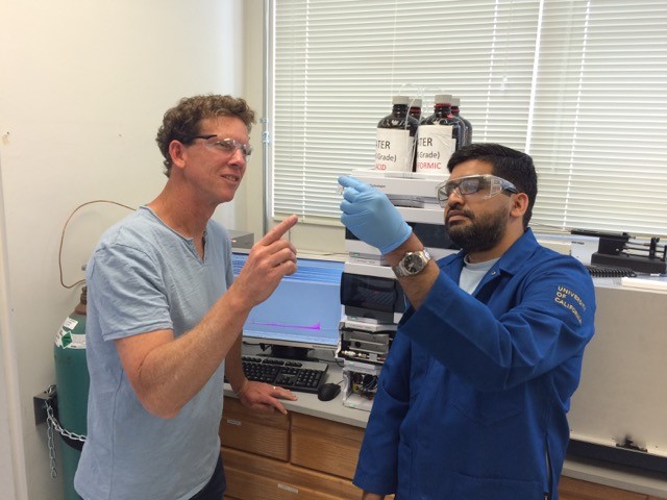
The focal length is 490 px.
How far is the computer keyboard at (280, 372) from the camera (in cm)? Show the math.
Edges: (243, 370), (326, 379)
Real span ≈ 34.4 cm
Span in the image = √((326 - 243)² + (379 - 370)²) = 83 px
Distance from the camera = focal length · real span / span in the image = 490 · 34.4 / 83 = 203.1 cm
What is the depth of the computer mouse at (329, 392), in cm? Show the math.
Edges: (317, 392), (340, 391)
Real span ≈ 9.0 cm
Span in the image = √((340 - 317)² + (392 - 391)²) = 23 px
Distance from the camera = focal length · real span / span in the image = 490 · 9.0 / 23 = 191.7 cm
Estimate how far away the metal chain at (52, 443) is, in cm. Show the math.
Edges: (49, 408), (53, 478)
Real span ≈ 26.0 cm
Span in the image = √((53 - 49)² + (478 - 408)²) = 70 px
Distance from the camera = focal length · real span / span in the image = 490 · 26.0 / 70 = 182.0 cm
